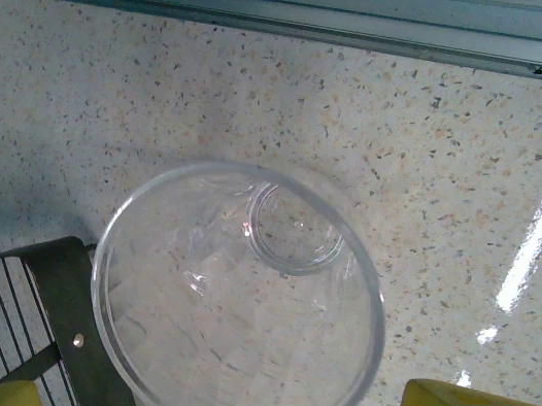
The lateral correction needed for the dish rack seen at [9, 314] is to the left.
In camera coordinates, the dish rack seen at [9, 314] has a depth of 13.3 inches.
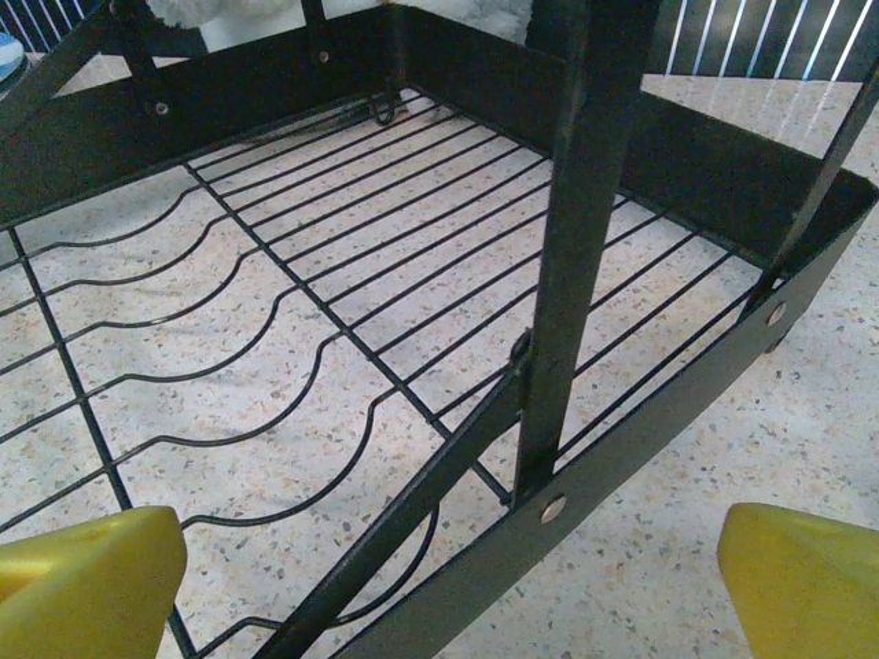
The lateral correction needed for the dish rack seen at [389, 136] is to the left.
In camera coordinates, the dish rack seen at [389, 136] has a depth of 13.9 inches.
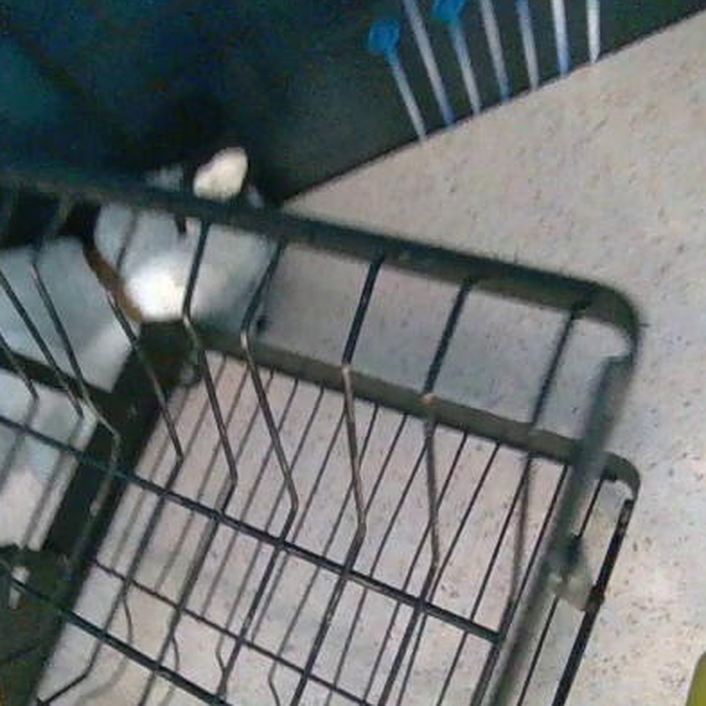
The lateral correction needed for the dish rack seen at [284, 618] is to the left.
In camera coordinates, the dish rack seen at [284, 618] has a depth of 16.0 inches.
